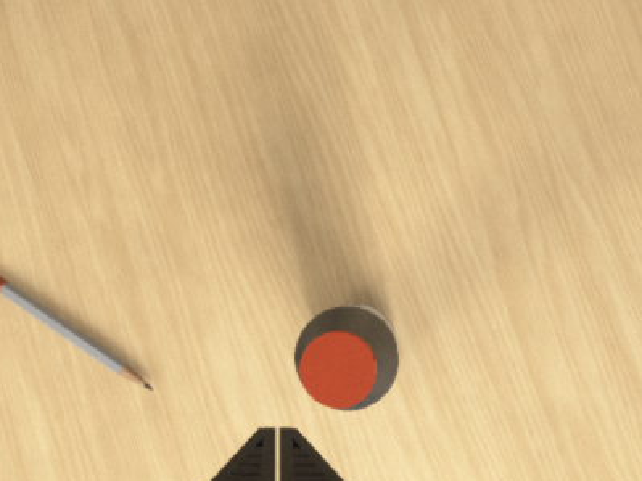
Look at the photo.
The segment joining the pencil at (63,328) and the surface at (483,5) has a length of 34.6 cm.
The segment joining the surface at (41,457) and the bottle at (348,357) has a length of 28.7 cm.
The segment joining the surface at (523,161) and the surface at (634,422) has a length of 16.7 cm.
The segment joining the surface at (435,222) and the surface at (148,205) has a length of 19.2 cm.
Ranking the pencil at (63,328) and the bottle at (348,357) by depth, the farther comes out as the pencil.
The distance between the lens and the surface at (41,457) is 39.7 cm.
